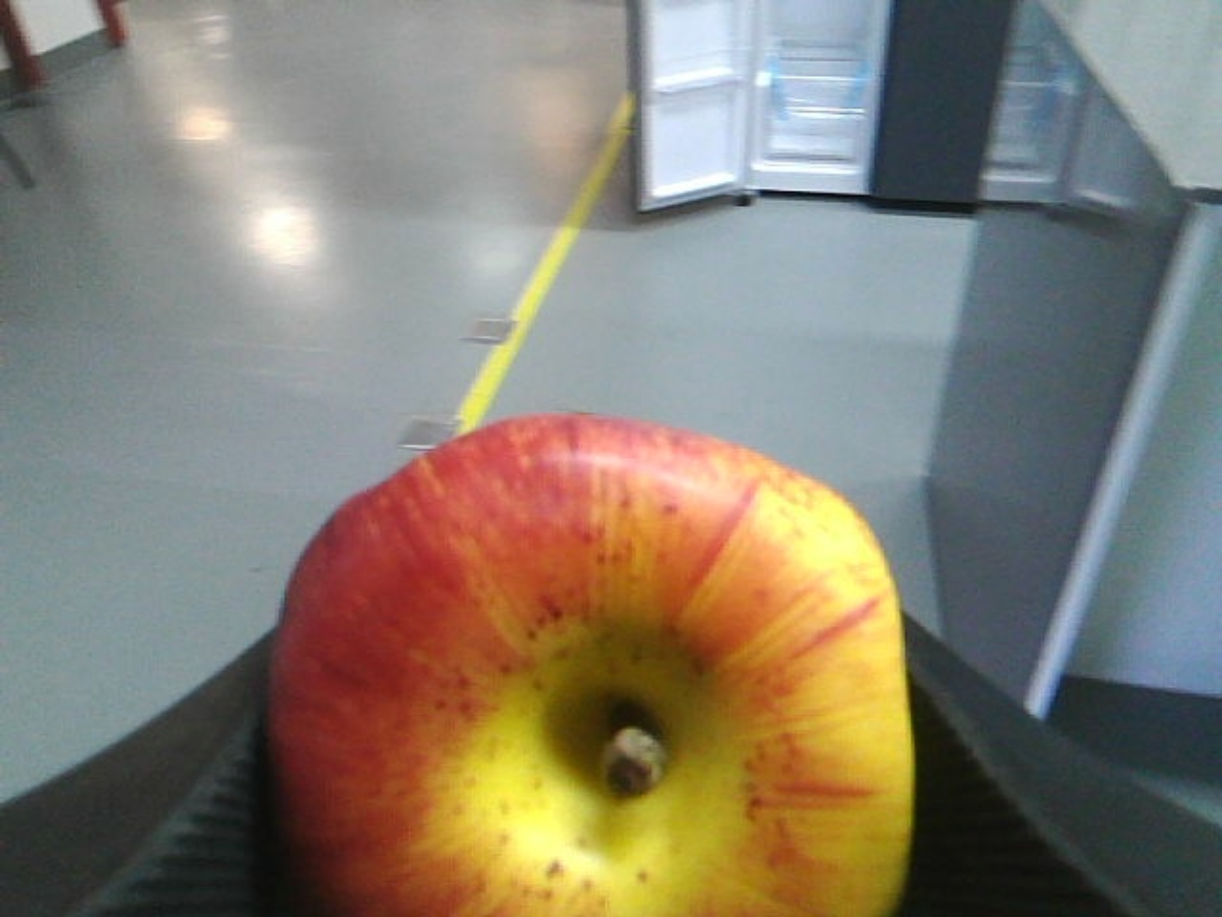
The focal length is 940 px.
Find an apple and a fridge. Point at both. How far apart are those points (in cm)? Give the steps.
Apple: at (587, 658), depth ~ 9.2 cm
Fridge: at (757, 90), depth ~ 279.3 cm
Difference across the image ~ 111.1 cm
Depth difference = 279.3 - 9.2 = 270.1 cm
Distance = sqrt(difference across the image**2 + depth difference**2) = sqrt(111.1**2 + 270.1**2) = 292.1 cm
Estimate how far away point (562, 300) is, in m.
2.527
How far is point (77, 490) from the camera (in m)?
1.940
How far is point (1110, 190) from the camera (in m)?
0.924
